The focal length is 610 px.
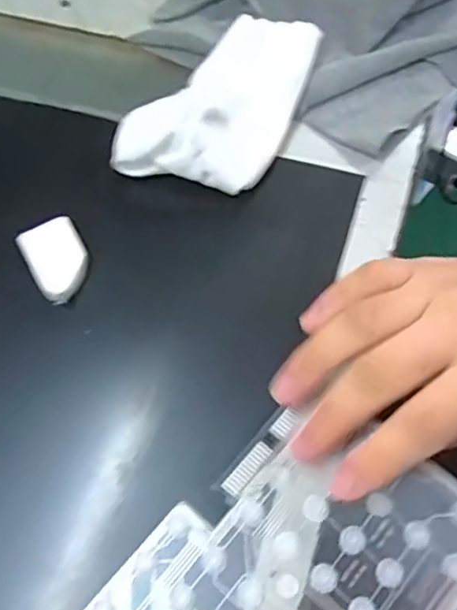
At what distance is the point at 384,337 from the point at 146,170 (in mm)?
164

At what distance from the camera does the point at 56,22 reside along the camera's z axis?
1.320ft

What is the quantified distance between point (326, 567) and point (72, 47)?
0.33 m

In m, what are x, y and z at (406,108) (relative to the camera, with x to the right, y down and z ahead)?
(0.103, -0.113, 0.345)

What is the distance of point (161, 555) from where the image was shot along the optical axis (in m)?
0.25

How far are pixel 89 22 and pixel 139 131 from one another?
0.13 meters

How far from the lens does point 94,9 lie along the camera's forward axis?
402 millimetres

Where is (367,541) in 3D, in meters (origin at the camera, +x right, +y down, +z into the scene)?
(0.057, 0.097, 0.243)

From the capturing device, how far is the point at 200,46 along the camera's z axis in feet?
1.21

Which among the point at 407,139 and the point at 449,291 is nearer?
the point at 449,291

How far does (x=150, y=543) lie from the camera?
249 millimetres

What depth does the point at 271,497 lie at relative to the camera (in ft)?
0.83

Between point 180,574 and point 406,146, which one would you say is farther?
point 406,146

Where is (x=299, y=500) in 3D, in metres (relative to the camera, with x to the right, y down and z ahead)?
(0.030, 0.082, 0.252)

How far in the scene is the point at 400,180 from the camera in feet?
1.07

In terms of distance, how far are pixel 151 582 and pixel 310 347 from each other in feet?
0.37

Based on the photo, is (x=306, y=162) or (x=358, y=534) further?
(x=306, y=162)

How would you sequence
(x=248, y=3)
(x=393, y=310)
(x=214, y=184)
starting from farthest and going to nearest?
(x=248, y=3) > (x=214, y=184) > (x=393, y=310)

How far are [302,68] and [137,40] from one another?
11.2 cm

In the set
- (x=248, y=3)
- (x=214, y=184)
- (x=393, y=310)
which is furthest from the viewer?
(x=248, y=3)

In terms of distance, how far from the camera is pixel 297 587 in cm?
23.8

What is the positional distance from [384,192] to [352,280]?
0.288ft

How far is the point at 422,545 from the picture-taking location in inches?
9.47
